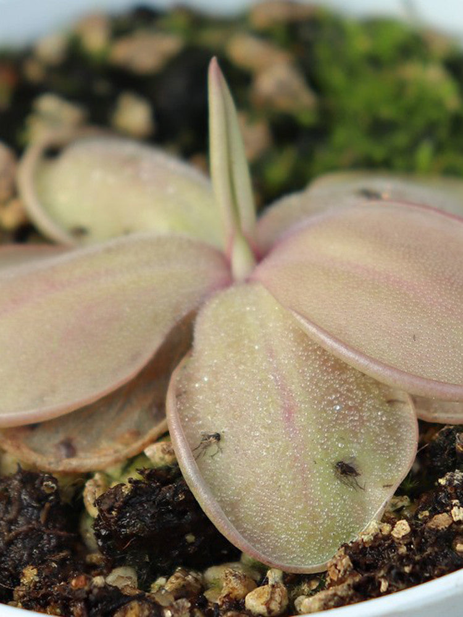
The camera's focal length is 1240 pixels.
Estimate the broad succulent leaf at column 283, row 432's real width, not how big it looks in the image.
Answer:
Approximately 2.5 centimeters.
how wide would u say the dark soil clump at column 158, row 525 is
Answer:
Approximately 1.1 centimeters.
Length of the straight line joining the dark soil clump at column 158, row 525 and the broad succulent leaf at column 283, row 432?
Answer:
Approximately 1.4 centimeters.
